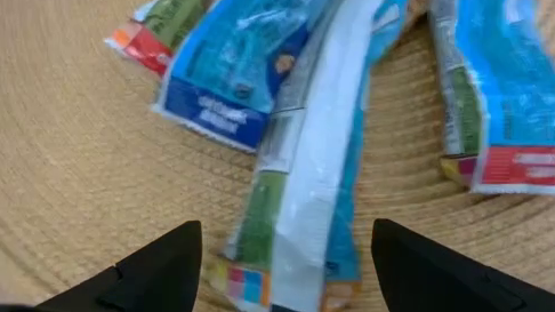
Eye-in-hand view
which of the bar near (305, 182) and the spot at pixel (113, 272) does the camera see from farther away Comparing the bar near (305, 182) with the spot at pixel (113, 272), the object at greater depth is the bar near (305, 182).
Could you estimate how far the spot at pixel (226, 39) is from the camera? The z-distance from the camera to the spot at pixel (226, 39) is 0.110m.
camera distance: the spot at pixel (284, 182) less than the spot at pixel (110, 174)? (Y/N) Y.
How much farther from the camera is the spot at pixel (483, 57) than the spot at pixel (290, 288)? Taking the spot at pixel (290, 288) as the reference, the spot at pixel (483, 57) is farther away by 0.025m.
